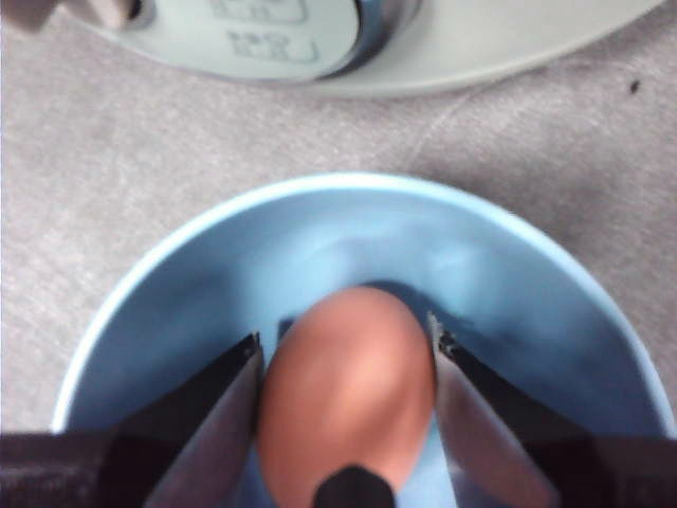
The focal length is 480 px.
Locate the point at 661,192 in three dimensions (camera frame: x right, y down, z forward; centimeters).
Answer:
(9.3, -1.8, 14.2)

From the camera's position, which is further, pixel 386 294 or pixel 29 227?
pixel 29 227

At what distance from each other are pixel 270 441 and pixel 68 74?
0.495 feet

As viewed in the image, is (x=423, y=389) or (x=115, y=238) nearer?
(x=423, y=389)

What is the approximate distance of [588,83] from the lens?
0.484 feet

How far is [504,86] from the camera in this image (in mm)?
151

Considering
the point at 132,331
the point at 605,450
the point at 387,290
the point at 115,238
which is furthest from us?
the point at 115,238

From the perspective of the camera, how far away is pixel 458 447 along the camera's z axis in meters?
0.109

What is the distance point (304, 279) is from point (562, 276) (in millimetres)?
67

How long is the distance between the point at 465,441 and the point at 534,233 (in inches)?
1.87

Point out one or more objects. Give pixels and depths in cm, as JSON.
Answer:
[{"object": "plate", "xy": [349, 189], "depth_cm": 9.8}, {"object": "brown egg", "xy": [349, 393], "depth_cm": 10.5}]

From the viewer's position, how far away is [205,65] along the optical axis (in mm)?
103

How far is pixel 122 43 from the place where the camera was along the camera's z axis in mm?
106

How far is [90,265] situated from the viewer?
16.5cm

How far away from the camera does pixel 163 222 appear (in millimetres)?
163

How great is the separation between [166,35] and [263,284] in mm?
63

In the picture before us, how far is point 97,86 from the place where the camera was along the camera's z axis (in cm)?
17.2

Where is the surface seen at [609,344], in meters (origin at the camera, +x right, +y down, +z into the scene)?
(0.049, 0.017, 0.090)
